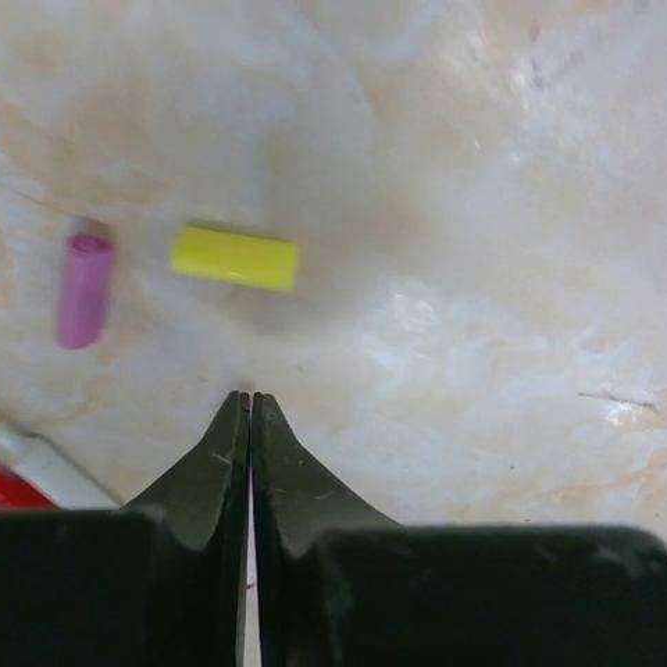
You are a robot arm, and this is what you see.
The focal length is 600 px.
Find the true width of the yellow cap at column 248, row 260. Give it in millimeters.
11
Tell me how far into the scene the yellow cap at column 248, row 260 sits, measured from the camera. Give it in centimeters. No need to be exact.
15
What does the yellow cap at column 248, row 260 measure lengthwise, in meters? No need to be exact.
0.03
